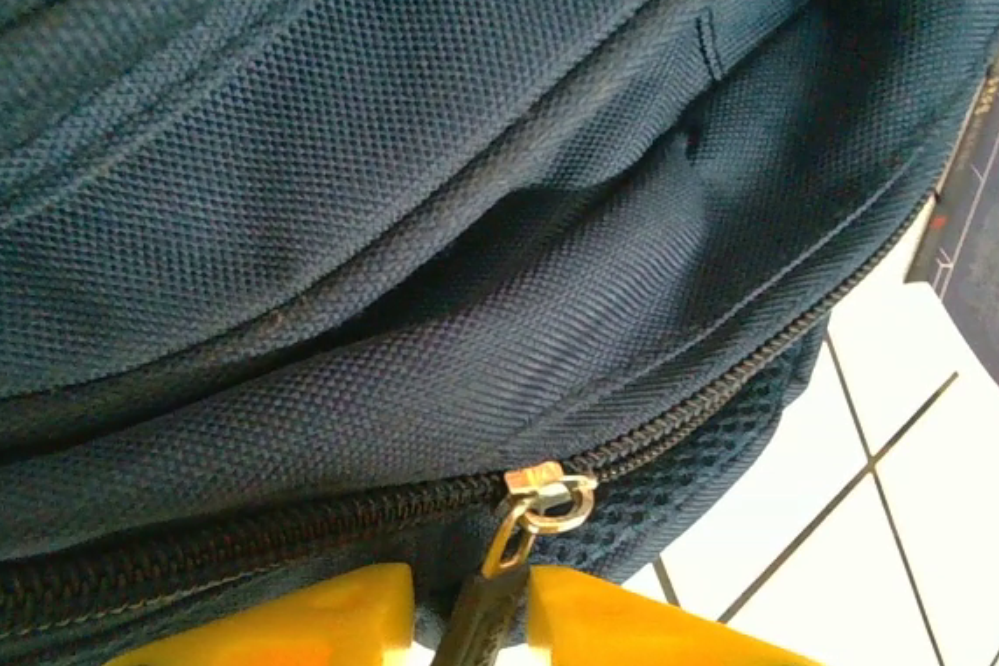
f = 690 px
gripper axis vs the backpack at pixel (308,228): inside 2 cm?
No.
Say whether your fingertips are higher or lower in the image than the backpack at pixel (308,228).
Lower.
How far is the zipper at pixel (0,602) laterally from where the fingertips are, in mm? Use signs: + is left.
50
